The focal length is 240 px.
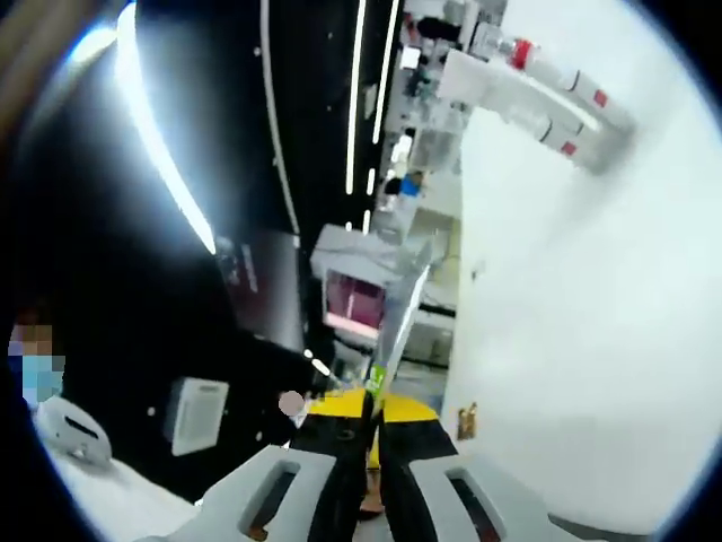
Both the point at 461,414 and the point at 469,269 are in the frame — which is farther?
the point at 469,269

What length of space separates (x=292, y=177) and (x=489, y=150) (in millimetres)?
3388

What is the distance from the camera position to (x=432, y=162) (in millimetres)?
1760

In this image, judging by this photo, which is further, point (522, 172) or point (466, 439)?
point (522, 172)

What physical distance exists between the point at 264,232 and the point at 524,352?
625mm

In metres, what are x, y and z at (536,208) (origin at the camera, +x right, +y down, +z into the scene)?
(0.237, -0.109, 0.284)

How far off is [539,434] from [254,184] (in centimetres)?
320.9

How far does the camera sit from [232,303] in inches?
33.65

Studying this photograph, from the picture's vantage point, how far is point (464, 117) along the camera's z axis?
1555mm

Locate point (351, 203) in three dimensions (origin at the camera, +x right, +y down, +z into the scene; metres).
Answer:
(-0.533, -1.700, 5.005)

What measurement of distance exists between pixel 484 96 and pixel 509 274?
10.70 inches

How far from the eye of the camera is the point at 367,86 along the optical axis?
3523 millimetres

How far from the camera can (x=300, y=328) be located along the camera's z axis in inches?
33.26

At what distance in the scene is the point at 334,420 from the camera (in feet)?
0.25

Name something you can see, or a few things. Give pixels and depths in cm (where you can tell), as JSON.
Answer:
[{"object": "pinkish glow", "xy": [359, 303], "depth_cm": 78.1}, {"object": "white table", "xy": [587, 339]}, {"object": "thin packet", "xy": [397, 326]}, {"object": "light strip", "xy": [164, 158]}]

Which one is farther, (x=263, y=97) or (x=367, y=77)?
(x=367, y=77)

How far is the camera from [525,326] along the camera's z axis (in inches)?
10.45

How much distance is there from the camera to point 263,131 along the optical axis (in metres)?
2.25
